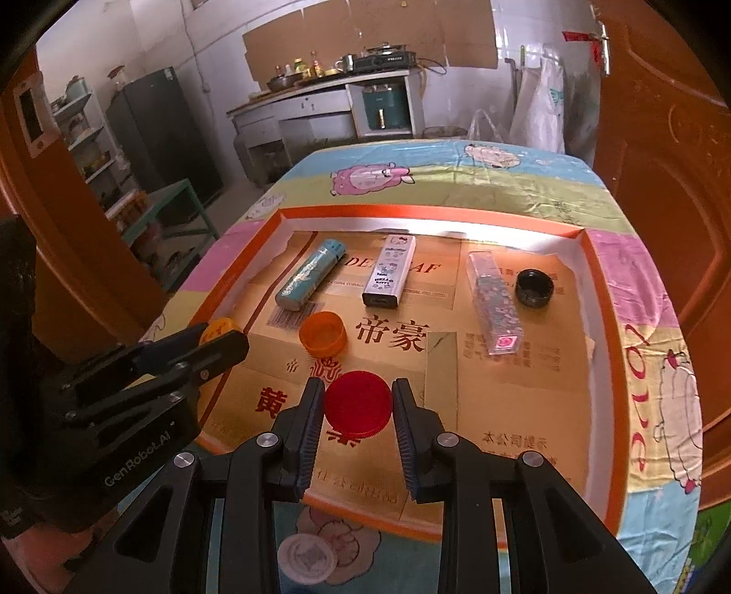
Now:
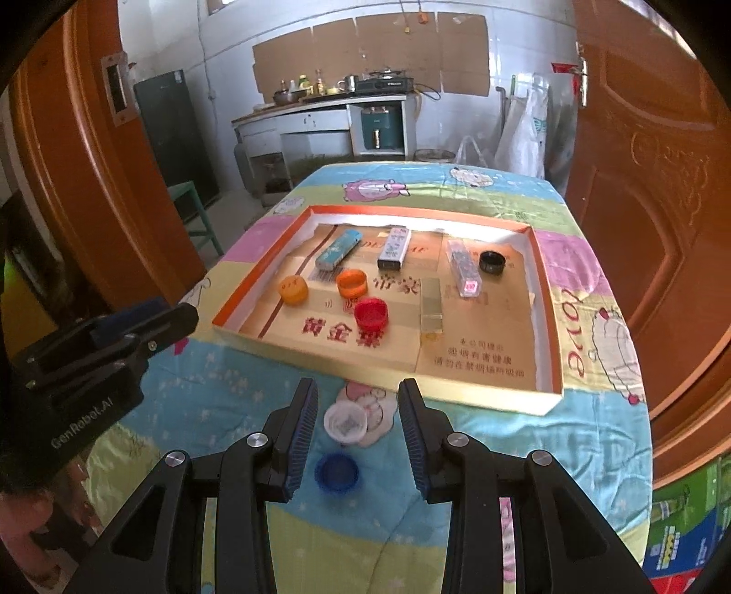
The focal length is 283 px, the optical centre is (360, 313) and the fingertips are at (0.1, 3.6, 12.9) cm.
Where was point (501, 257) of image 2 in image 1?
[547, 278]
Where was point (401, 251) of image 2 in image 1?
[399, 275]
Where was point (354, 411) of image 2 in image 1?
[320, 542]
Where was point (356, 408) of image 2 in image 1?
[322, 539]
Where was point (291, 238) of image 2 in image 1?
[253, 258]
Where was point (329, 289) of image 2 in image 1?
[294, 341]
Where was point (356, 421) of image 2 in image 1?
[323, 551]
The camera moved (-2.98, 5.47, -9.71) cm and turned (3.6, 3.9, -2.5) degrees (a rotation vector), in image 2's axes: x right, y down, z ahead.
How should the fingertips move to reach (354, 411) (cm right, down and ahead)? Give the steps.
Same point in image 1: (320, 542)
Lens distortion: too large to triangulate
Depth by eye ≈ 19.3 cm
Right of the camera ≈ -0.4 cm
Down from the camera ≈ 7.0 cm
Offset = (right, down, depth) − fingertips = (-0.4, 7.0, 19.3) − (0.1, 3.6, 12.9) = (-0.5, 3.4, 6.4) cm
Between the fingers? no
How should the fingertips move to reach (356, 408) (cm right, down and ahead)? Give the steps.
Same point in image 1: (322, 539)
Lens distortion: too large to triangulate
Depth by eye ≈ 19.4 cm
Right of the camera ≈ -0.3 cm
Down from the camera ≈ 6.8 cm
Offset = (right, down, depth) − fingertips = (-0.3, 6.8, 19.4) − (0.1, 3.6, 12.9) = (-0.4, 3.2, 6.5) cm
Between the fingers? no
